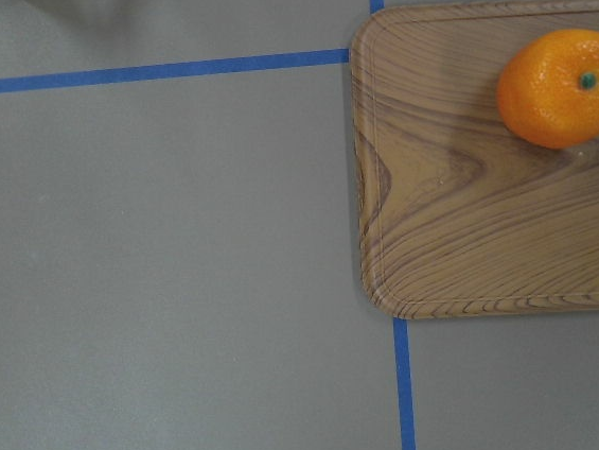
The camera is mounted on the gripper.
what depth is the spot at 426,373 at
Report lengths in centimeters.
35.6
what depth is the spot at 74,417 at
Report lengths in centimeters.
36.6
what depth is the spot at 412,243 at
Report lengths in centimeters.
34.2
what depth is the spot at 45,447 at
Report lengths in centimeters.
36.8
what depth is the spot at 439,222 at
Report lengths in centimeters.
34.1
what depth is the spot at 256,163 at
Report lengths in centimeters.
35.5
Compute the depth of the spot at 357,115 in camera coordinates. Report lengths in centimeters.
34.3
